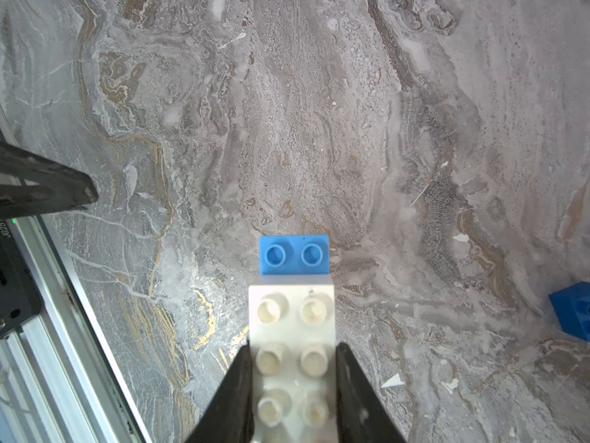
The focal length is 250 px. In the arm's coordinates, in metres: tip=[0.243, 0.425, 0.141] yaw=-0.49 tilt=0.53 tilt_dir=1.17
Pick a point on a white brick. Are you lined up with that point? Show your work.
White brick: pixel (292, 307)
Going straight down, the gripper lands at: (297, 360)
Error right in the picture ≈ -0.002 m
Error up in the picture ≈ 0.021 m
Picture right, in the arm's axes = (cos(yaw), sin(yaw)) = (cos(-0.49), sin(-0.49)) = (0.882, -0.471)
Picture up, in the arm's axes = (-sin(yaw), cos(yaw)) = (0.471, 0.882)
Move = error right × picture right + error up × picture up = -0.002 × (0.882, -0.471) + 0.021 × (0.471, 0.882) = (0.008, 0.019) m
Target = tip + move = (0.243, 0.425) + (0.008, 0.019) = (0.251, 0.444) m
Distance to move = √(0.008² + 0.019²) = 0.021 m
Lined up (within 0.02 m)? 0.021 ≥ 0.02, so no
